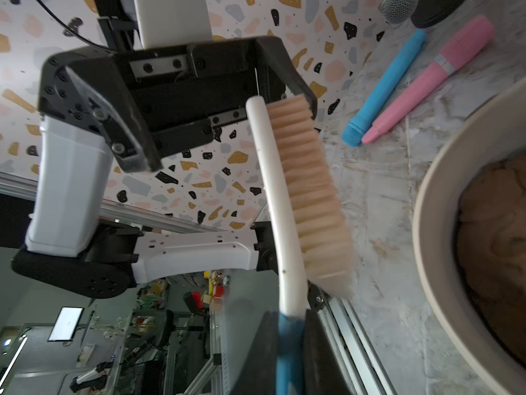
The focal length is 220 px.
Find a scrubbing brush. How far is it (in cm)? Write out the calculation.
Pixel: (298, 183)
Endpoints: (275, 245), (351, 237)
Span in pixels = √((351 − 275)² + (245 − 237)²) = 76 px
Real span ≈ 3.2 cm
Depth = focal length × real span ÷ span in pixels = 220 × 3.2 ÷ 76 = 9.3 cm
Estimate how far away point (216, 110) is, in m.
0.181
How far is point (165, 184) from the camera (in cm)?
64.5
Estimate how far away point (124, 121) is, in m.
0.116
